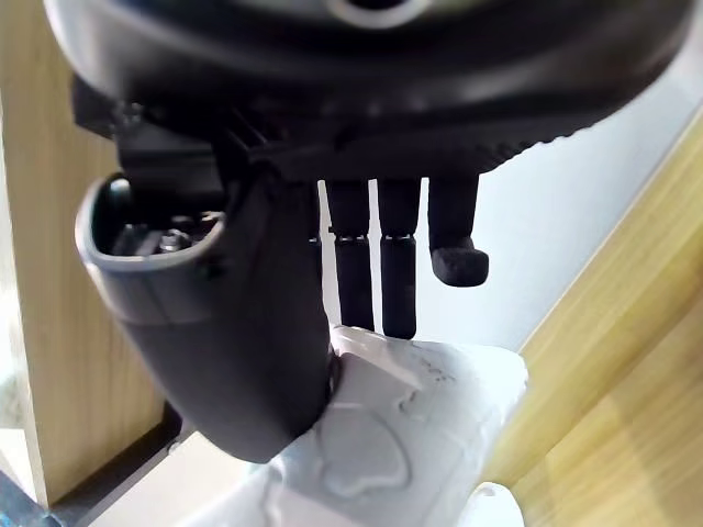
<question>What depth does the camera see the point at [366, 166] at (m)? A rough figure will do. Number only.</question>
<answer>0.06</answer>
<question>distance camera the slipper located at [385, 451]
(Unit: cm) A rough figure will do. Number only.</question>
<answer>8</answer>
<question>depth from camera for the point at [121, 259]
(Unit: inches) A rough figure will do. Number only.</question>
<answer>2</answer>
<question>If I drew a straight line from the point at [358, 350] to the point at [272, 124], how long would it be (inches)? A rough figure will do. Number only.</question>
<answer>3</answer>
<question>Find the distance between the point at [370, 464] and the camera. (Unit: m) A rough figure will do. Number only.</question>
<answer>0.08</answer>
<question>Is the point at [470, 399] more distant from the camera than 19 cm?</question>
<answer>No</answer>
